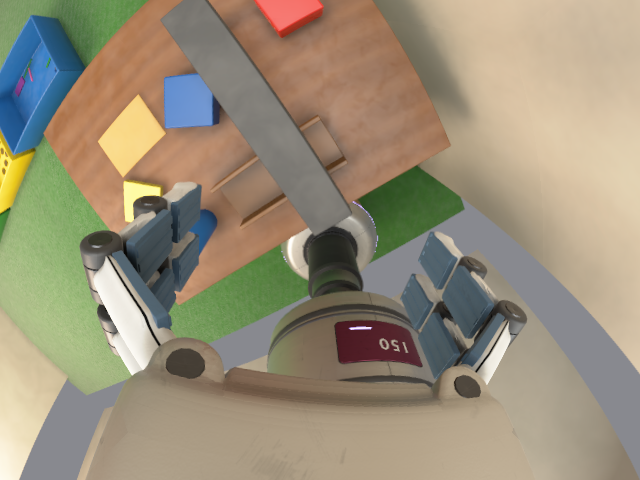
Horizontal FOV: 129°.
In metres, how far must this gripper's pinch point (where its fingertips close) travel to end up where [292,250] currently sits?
0.865

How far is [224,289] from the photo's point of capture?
156.9cm

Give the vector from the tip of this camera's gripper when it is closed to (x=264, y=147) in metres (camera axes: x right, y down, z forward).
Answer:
(-0.062, -0.115, 0.177)

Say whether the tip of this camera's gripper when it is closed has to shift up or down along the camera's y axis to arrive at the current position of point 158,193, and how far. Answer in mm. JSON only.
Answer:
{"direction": "up", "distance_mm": 93}

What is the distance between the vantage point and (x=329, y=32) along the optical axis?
14.90 inches

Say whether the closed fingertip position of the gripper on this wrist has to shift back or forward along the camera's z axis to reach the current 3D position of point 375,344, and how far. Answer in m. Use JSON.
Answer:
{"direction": "forward", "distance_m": 0.272}

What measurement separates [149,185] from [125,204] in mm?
78

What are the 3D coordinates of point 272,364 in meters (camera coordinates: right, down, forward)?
(-0.087, 0.229, 0.484)

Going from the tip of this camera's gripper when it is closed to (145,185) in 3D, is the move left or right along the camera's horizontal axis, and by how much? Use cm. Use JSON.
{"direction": "left", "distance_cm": 33.1}

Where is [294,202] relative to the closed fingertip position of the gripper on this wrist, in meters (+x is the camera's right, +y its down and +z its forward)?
(-0.028, -0.052, 0.212)

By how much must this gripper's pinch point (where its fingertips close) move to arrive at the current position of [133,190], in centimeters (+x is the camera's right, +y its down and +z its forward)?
(-36.3, -10.2, 32.3)

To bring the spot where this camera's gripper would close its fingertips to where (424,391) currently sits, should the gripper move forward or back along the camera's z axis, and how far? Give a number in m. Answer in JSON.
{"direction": "back", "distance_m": 0.093}

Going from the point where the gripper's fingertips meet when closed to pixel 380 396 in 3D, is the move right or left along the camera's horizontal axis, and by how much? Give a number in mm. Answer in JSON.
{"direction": "right", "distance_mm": 17}

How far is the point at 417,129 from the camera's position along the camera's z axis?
0.462 meters

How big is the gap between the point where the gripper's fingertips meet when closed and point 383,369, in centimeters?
31.1

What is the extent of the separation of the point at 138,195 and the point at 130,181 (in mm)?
34

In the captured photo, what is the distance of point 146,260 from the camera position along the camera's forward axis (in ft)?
0.275

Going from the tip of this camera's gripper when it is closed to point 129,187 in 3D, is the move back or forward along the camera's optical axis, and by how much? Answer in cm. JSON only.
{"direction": "forward", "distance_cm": 31.9}

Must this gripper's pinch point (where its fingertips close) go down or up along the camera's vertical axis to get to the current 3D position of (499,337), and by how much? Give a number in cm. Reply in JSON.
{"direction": "down", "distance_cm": 2.7}
